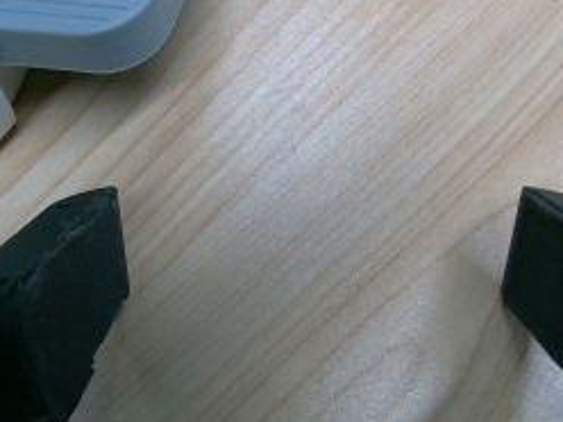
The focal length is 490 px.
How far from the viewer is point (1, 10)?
9.5cm

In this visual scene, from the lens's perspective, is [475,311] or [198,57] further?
[198,57]

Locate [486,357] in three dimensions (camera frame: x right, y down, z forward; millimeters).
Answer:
(41, 29, 96)

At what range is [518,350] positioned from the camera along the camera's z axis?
0.10m

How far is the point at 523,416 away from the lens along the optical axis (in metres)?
0.09

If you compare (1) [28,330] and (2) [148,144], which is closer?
(1) [28,330]

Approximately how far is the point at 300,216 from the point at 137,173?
3.9 centimetres

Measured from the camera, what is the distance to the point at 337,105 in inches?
4.85

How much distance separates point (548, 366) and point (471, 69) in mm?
75

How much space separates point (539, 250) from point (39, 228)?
3.14 inches

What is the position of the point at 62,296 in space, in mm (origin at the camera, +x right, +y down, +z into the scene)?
(-31, 12, 70)

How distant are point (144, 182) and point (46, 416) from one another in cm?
5.9

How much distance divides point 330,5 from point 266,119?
0.04 m

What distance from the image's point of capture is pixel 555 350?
0.08 meters

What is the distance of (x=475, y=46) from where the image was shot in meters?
0.13

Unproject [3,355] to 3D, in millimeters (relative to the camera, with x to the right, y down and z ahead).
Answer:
(-36, 19, 62)

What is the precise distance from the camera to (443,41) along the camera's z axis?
5.24 inches

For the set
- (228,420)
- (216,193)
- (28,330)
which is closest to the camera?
(28,330)

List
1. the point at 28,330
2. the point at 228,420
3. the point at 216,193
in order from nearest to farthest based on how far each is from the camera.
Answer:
1. the point at 28,330
2. the point at 228,420
3. the point at 216,193

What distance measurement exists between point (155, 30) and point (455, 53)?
7.8cm

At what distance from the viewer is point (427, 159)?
4.58 inches

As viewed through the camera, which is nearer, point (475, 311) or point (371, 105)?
point (475, 311)

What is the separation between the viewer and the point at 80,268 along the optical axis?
7.6cm
